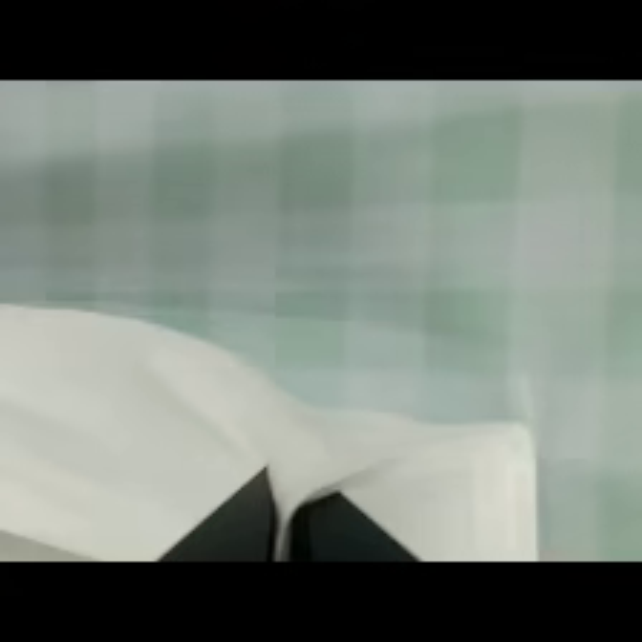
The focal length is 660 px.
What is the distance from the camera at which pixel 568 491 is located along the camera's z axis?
30.6 cm

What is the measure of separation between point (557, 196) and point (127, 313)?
9.67 inches

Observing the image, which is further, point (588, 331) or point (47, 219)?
point (47, 219)

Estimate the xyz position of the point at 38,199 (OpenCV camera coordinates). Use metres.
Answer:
(-0.154, -0.101, 0.421)

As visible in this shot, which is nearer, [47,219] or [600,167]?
[600,167]

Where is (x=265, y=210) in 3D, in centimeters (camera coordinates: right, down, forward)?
(-0.7, -8.0, 36.1)

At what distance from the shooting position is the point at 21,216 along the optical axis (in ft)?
1.401

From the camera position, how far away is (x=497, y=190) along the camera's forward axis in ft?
1.023

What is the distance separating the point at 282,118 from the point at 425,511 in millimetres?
219

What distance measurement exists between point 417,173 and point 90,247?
20.3 centimetres

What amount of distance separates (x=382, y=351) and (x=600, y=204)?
11.9cm

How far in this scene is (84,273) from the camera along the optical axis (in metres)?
0.409

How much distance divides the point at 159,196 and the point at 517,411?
232mm

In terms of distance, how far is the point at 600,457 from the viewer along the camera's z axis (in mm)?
300

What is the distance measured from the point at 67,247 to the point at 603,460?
0.324m

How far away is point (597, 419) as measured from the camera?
299mm

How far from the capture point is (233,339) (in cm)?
37.1

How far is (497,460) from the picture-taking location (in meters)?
0.319

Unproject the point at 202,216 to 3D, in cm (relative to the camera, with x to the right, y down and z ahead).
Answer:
(-4.4, -8.0, 37.6)

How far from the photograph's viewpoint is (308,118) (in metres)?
0.347
